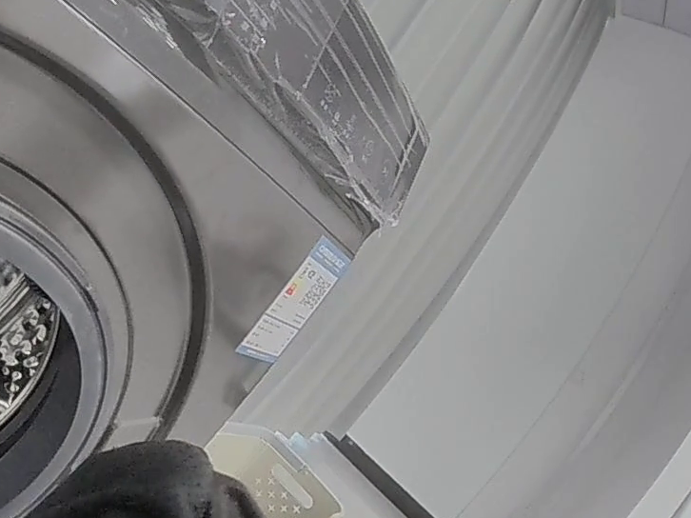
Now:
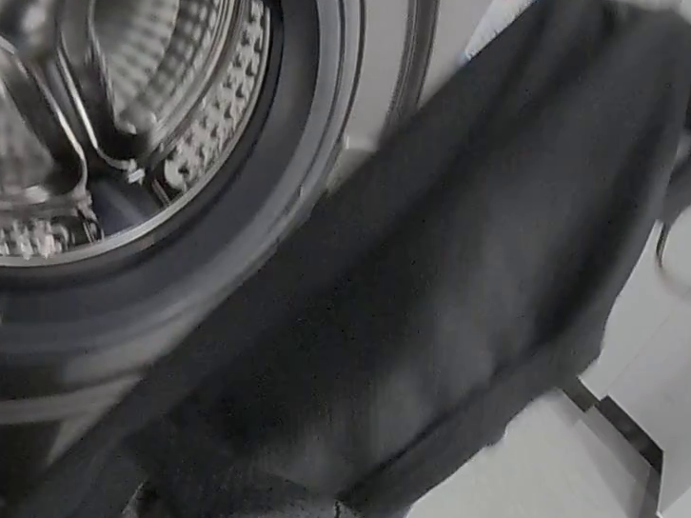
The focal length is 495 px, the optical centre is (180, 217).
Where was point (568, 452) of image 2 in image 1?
out of view
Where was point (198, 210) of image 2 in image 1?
out of view
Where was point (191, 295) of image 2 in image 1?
out of view
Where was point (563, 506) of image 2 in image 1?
out of view
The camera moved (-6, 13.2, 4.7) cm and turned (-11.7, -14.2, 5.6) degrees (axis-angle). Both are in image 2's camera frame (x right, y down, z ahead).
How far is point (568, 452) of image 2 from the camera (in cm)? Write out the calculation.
In image 1: out of view, so can't triangulate
Estimated depth ≈ 133.2 cm
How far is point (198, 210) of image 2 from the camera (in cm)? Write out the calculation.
In image 1: out of view, so can't triangulate
Estimated depth ≈ 38.0 cm
